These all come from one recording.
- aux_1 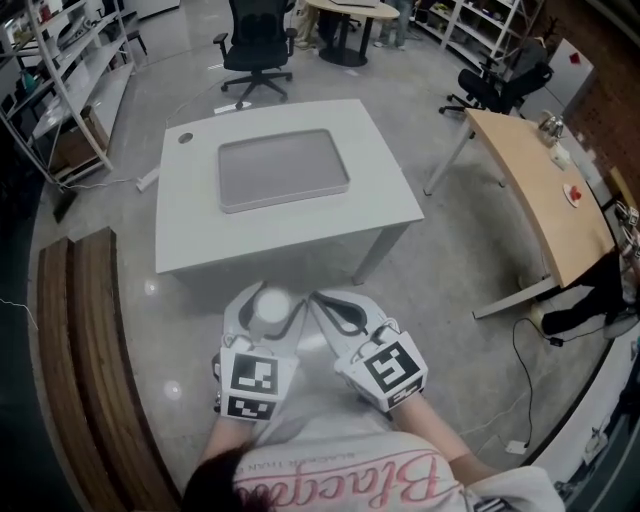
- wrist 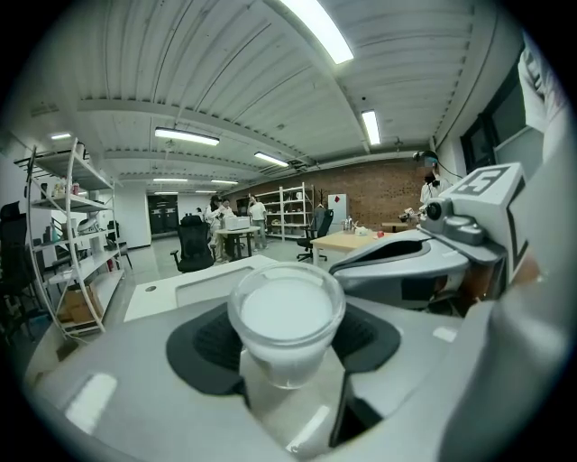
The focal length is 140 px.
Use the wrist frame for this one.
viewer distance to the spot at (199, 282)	39 centimetres
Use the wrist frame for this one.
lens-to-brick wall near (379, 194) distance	259 centimetres
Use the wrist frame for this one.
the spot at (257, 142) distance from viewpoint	201 centimetres
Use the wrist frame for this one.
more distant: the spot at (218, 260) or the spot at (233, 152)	the spot at (233, 152)
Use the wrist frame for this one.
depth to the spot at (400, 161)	221 centimetres
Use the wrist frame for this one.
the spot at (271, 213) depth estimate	393 centimetres
